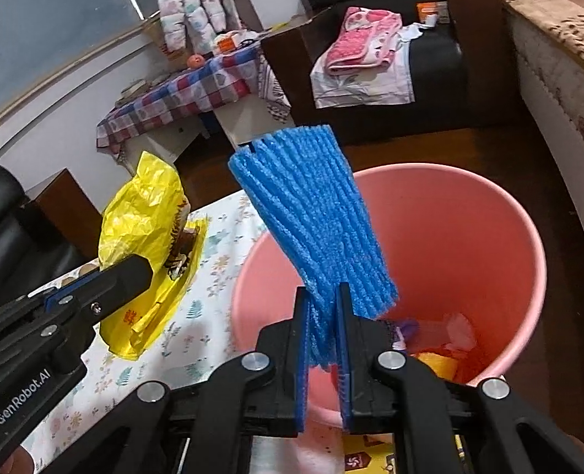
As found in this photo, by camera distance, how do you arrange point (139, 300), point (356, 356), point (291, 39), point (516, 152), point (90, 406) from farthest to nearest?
point (291, 39) > point (516, 152) > point (90, 406) > point (139, 300) > point (356, 356)

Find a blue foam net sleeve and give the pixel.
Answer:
(313,220)

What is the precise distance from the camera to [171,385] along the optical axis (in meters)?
0.269

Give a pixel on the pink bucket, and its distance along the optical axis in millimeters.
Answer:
[473, 231], 265 millimeters

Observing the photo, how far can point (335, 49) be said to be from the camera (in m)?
1.104

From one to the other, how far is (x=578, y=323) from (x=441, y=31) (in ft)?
3.608

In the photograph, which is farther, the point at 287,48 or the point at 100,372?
the point at 287,48

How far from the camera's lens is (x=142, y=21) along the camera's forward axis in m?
2.036

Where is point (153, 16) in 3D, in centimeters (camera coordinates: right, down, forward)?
(-104.9, -156.0, 193.9)

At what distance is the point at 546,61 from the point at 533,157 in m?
0.379

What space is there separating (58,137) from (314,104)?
1533 mm

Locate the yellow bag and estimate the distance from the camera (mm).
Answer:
(148, 225), 156 mm

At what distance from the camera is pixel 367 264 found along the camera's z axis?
0.123m

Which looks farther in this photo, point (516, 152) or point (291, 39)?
point (291, 39)

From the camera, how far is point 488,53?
883 mm

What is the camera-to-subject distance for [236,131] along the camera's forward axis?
5.389 feet

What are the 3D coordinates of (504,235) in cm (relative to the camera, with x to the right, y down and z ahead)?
(16.1, 0.2, 22.2)

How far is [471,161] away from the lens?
1004 millimetres

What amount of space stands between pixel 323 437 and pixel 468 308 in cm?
21.6

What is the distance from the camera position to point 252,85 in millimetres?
1365
